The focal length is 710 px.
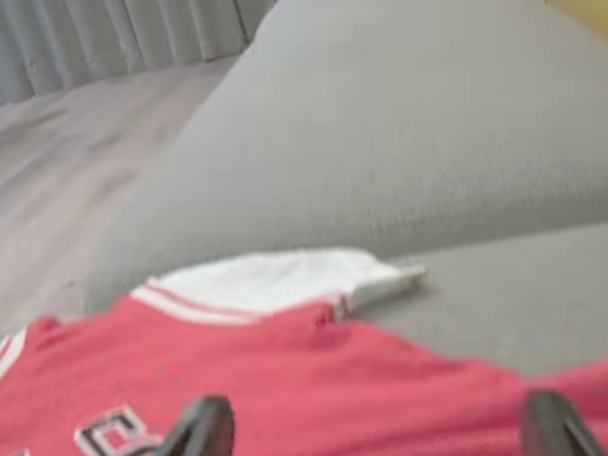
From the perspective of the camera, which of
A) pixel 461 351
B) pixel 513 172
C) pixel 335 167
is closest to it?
pixel 461 351

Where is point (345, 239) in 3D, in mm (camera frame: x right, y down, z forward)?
(31, 9, 537)

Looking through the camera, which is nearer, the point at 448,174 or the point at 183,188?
the point at 448,174

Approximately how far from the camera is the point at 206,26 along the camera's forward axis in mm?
3638

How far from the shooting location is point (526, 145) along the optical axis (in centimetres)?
55.7

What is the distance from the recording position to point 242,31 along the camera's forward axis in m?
3.63

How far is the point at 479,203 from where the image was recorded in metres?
0.53

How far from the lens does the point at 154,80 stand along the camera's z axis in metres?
3.45

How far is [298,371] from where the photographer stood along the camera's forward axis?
27.0cm

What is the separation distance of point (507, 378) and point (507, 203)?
30.2 centimetres

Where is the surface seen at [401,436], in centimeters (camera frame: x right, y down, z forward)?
(3.1, 6.5, 21.7)

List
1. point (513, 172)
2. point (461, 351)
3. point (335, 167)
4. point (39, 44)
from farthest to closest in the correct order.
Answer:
point (39, 44)
point (335, 167)
point (513, 172)
point (461, 351)

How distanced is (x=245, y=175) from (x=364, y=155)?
104mm

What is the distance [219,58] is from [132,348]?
3415 millimetres

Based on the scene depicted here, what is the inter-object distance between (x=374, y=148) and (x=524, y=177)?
0.14 meters

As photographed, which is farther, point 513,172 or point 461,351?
point 513,172

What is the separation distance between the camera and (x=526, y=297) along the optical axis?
0.31 m

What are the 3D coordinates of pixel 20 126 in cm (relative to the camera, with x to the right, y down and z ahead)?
(-116.5, -40.3, 318.3)

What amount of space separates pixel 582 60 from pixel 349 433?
63.0 cm

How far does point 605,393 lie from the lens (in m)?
0.20

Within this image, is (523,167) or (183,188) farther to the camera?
(183,188)

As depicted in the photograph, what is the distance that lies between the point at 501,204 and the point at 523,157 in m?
0.05

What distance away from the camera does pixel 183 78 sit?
3.28 metres
